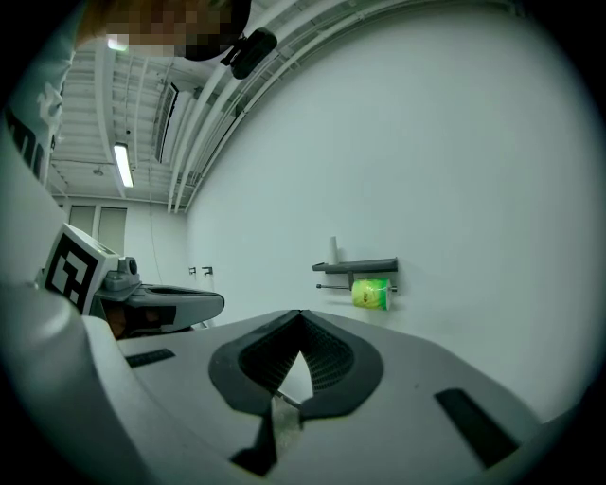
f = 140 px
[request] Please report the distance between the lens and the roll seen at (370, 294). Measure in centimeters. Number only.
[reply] 37.7
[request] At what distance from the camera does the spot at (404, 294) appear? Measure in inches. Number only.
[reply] 15.9
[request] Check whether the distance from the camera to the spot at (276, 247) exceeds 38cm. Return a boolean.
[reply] true
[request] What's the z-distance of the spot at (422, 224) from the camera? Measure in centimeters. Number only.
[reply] 37.8
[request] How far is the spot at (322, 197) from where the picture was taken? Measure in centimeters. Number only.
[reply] 62.1
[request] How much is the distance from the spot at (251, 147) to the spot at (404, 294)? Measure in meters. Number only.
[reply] 1.415
